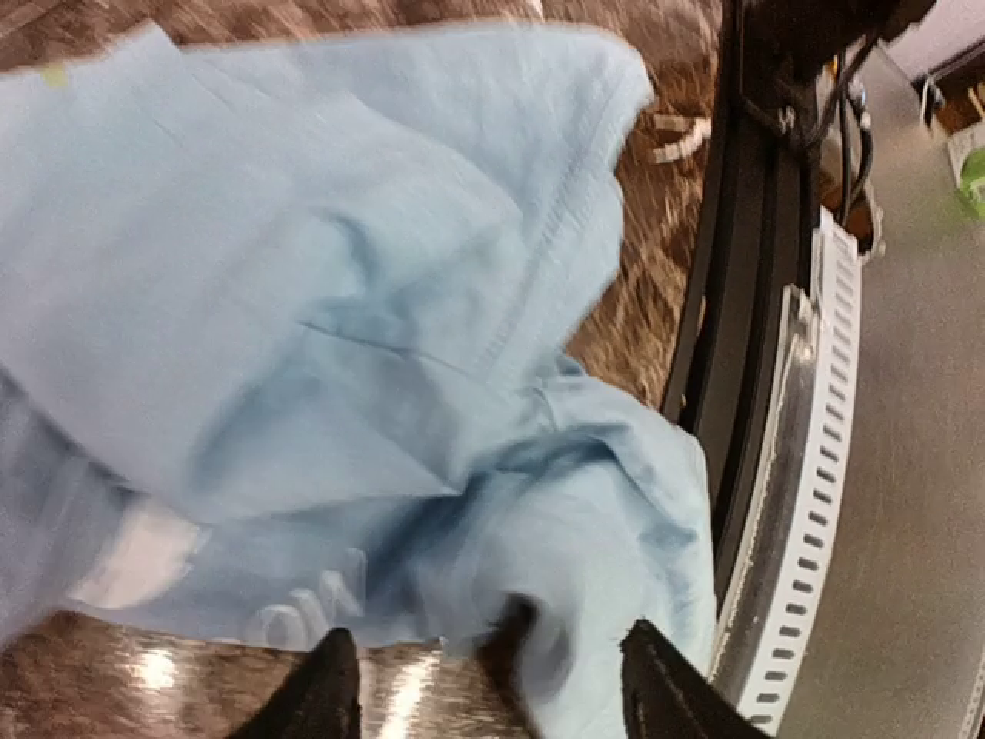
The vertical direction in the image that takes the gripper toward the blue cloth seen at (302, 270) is up.
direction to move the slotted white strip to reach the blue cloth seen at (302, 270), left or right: left
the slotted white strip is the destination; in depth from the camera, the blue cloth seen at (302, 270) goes farther
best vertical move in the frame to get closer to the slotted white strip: up
